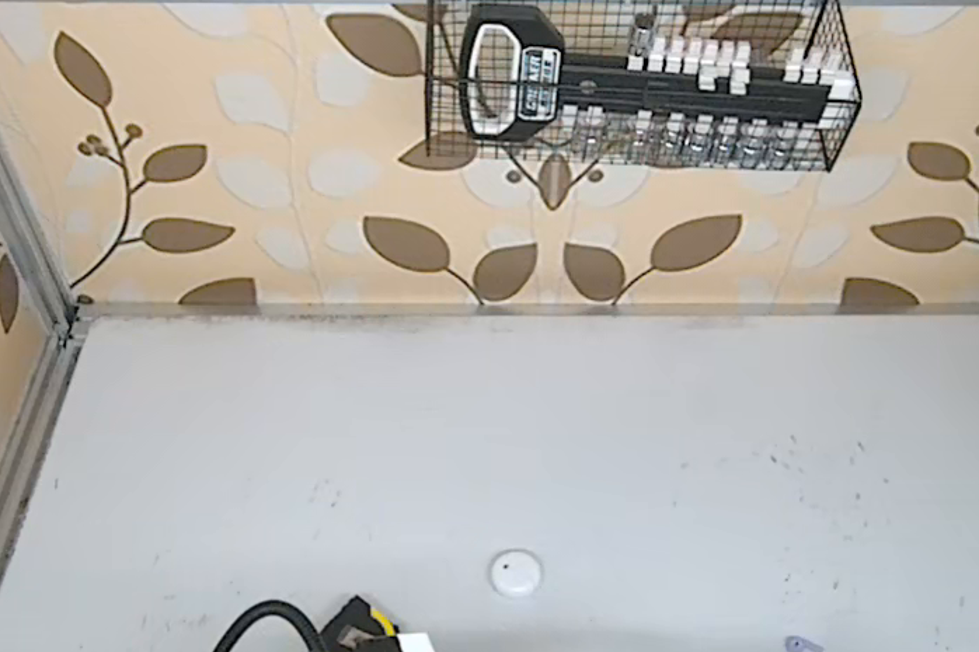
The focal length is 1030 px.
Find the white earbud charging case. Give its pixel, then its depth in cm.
(515, 572), 98.4 cm
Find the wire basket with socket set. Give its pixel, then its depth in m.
(549, 48), 0.826 m
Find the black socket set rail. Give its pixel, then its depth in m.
(518, 83), 0.857 m
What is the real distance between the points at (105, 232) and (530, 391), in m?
0.52
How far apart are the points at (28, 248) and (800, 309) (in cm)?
90.7
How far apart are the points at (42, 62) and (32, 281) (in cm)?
28.2
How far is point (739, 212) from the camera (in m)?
1.16
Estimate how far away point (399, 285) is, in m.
1.24
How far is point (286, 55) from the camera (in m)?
1.01
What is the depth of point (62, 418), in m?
1.14
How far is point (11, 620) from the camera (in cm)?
99.0
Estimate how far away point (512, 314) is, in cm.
125.4
